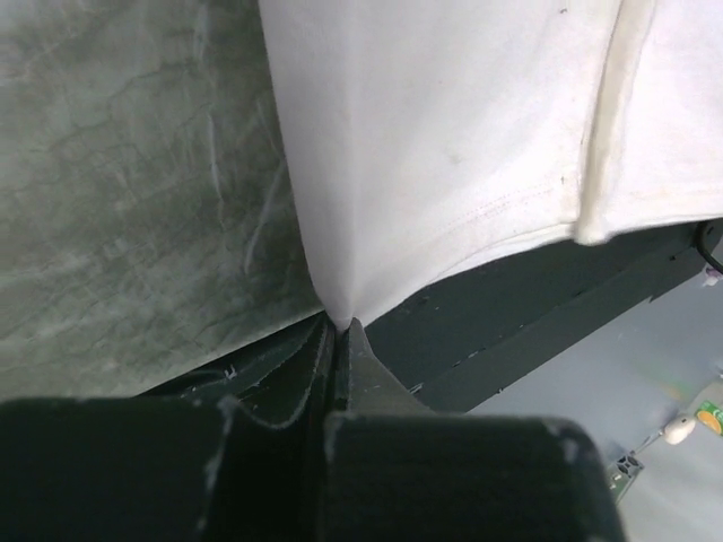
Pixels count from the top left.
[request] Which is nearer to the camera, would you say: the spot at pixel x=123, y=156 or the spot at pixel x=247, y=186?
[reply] spot at pixel x=123, y=156
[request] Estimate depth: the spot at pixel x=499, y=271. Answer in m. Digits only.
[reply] 0.206
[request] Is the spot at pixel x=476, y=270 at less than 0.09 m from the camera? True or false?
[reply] false
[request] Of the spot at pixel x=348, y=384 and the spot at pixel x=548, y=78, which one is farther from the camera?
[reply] spot at pixel x=548, y=78
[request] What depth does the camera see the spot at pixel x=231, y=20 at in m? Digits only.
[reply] 0.101
